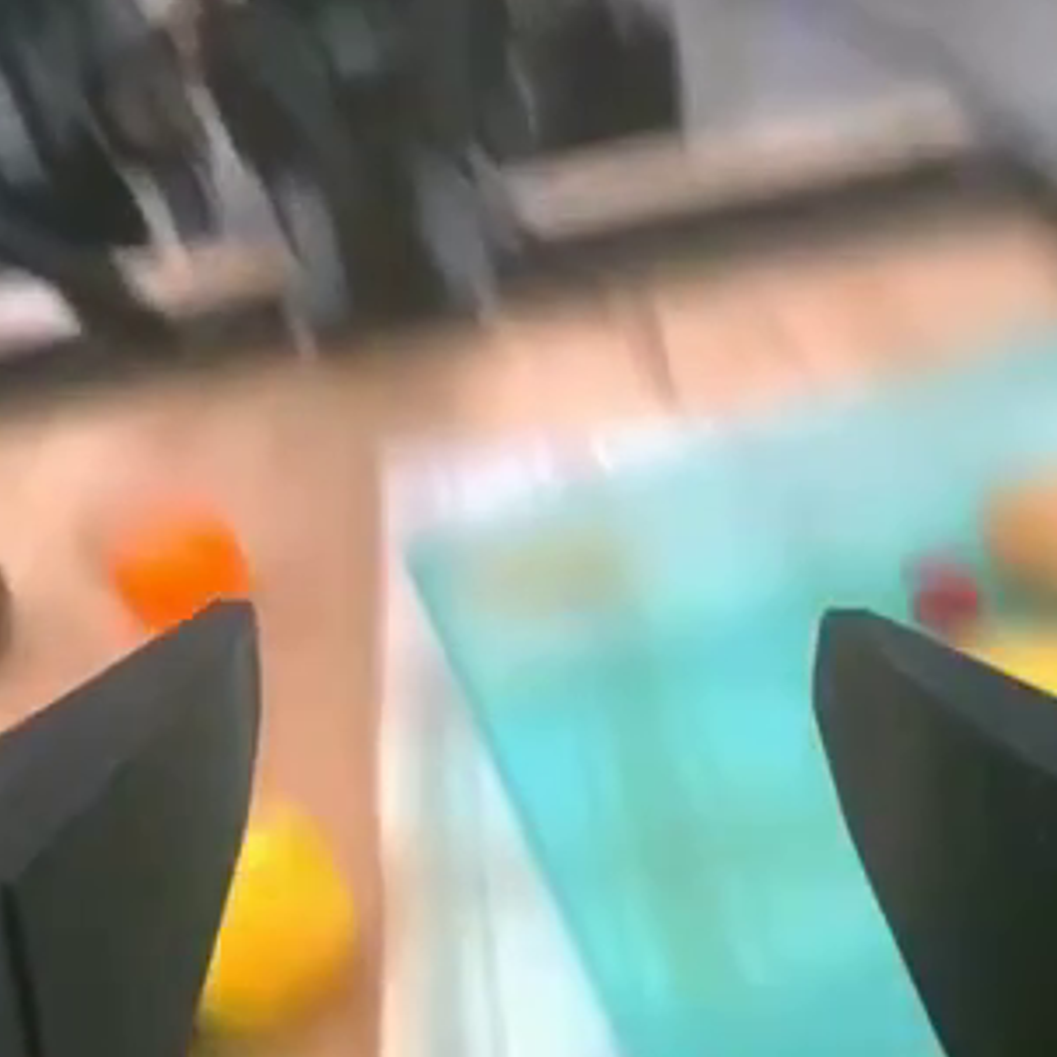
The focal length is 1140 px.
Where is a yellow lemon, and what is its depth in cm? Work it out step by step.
Pixel: (292, 918)
Edge pixels: (262, 1033), (315, 826)
Size in pixels = √((315 - 262)² + (1033 - 826)²) = 214 px
Physical size ≈ 5.4 cm
Distance = focal length · physical size / size in pixels = 1140 · 5.4 / 214 = 28.8 cm
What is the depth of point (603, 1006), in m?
0.29
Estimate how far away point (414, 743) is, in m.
0.37
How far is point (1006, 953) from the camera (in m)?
0.08
